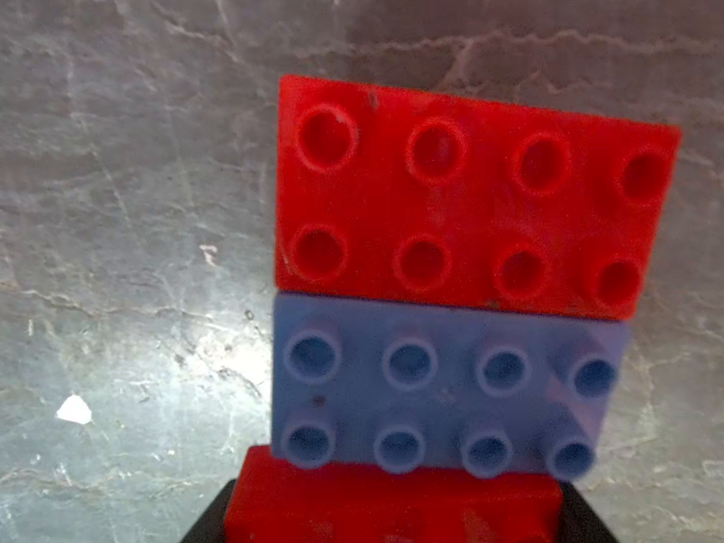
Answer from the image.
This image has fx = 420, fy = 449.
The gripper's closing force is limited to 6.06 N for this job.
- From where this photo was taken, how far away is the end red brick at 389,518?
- Roughly 7.9 centimeters.
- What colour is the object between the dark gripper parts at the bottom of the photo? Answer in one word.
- Red
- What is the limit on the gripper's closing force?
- The closing force is limited to 6.06 N.
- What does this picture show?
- Red and blue studded plastic bricks are lined up above a grey, marble-like surface, with dark gripper parts at the bottom edge.
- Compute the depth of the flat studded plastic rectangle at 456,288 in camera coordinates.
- Roughly 7.0 centimeters.
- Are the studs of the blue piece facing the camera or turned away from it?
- The studs of the blue piece are facing the camera.
